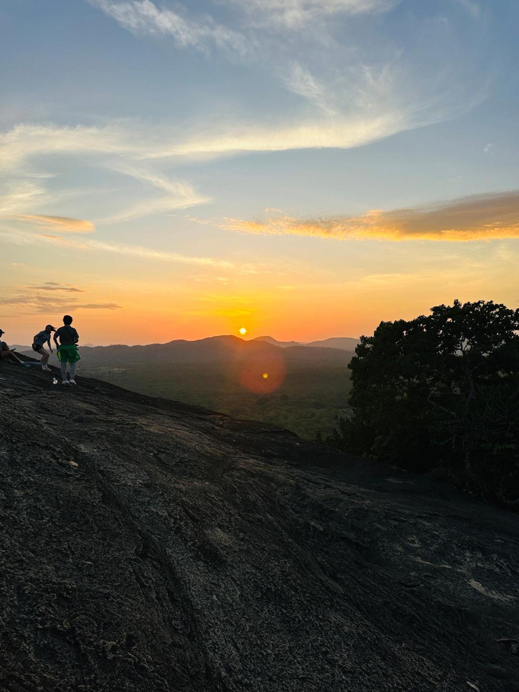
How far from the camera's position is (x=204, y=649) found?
6.28 metres

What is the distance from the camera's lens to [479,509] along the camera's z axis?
17293 millimetres

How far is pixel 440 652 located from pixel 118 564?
6275mm

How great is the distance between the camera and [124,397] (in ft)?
69.0

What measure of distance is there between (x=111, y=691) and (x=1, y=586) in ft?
6.54

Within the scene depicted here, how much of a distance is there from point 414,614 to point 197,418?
14491 mm

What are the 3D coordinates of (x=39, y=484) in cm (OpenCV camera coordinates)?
(-406, 258, 789)

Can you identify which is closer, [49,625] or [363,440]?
[49,625]

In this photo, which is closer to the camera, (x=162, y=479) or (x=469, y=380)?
(x=162, y=479)

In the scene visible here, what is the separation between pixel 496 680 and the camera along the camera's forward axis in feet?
25.9

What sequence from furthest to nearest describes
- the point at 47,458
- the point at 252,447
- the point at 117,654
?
1. the point at 252,447
2. the point at 47,458
3. the point at 117,654

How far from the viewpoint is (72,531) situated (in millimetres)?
7102

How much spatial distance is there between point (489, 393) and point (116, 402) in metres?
19.2

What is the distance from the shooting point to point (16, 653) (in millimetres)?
4735

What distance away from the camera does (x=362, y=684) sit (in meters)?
6.49

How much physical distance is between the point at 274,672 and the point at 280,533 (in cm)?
416

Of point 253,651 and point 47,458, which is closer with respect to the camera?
point 253,651

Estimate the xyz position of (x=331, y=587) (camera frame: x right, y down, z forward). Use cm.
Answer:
(148, 496, 868)

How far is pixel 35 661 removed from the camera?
4.73 metres

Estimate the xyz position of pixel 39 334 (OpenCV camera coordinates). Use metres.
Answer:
(-11.65, -0.58, 22.74)

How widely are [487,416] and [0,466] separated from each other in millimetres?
22306

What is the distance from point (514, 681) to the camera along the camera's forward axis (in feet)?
26.5

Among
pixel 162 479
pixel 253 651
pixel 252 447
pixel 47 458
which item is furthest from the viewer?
pixel 252 447
